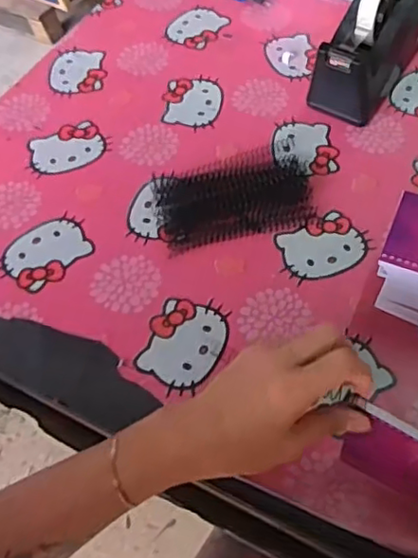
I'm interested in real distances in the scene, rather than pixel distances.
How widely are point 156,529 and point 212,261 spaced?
957 millimetres

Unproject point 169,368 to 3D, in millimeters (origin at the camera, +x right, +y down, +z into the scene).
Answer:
(-33, 76, 565)

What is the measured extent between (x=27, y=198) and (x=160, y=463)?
37.6cm

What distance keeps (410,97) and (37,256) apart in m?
0.46

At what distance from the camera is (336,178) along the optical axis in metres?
0.64

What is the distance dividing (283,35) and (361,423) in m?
0.54

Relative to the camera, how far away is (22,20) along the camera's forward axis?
233.7 cm

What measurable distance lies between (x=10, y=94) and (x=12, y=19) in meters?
1.83

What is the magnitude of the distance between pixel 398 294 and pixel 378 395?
0.09 meters

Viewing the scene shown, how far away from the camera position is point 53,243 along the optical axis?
0.65 metres

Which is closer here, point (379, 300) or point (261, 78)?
point (379, 300)

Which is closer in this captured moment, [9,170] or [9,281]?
[9,281]

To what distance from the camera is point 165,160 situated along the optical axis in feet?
2.25

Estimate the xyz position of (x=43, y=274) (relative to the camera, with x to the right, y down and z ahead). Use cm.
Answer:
(-16.1, -0.8, 63.4)

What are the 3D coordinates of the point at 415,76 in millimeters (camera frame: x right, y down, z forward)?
(255, -251, 704)

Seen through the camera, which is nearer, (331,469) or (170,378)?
(331,469)

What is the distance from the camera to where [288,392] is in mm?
404

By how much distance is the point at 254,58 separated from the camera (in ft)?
2.48

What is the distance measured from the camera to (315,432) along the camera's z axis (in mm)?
433

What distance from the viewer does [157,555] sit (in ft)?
4.50

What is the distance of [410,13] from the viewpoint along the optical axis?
64.0 cm

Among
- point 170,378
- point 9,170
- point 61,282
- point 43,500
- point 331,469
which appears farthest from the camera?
point 9,170

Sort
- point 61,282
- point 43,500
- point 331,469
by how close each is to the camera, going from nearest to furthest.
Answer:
point 43,500, point 331,469, point 61,282
